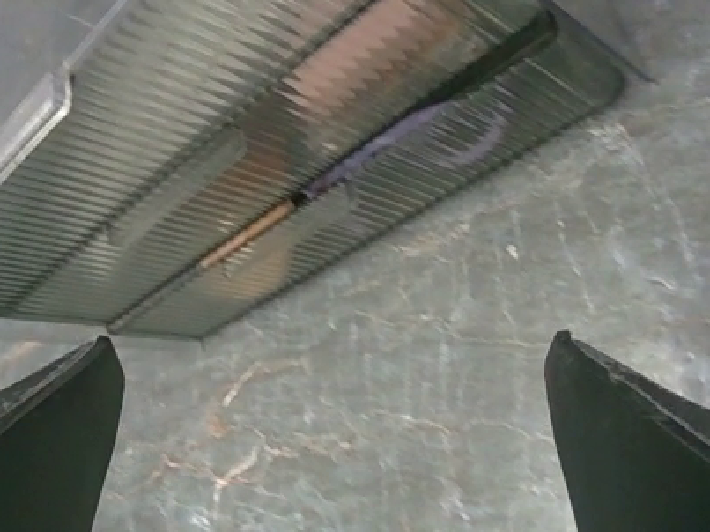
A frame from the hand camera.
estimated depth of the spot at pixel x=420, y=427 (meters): 0.30
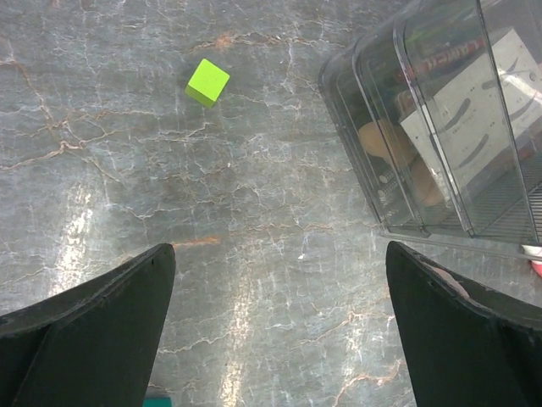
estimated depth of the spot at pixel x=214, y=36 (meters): 0.31
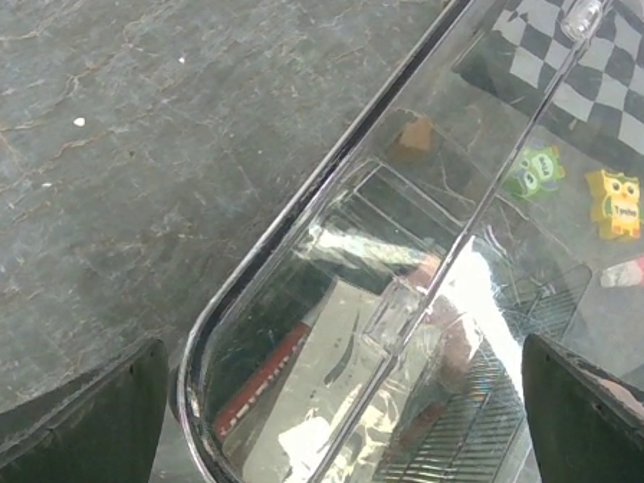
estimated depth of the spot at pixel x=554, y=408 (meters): 0.12
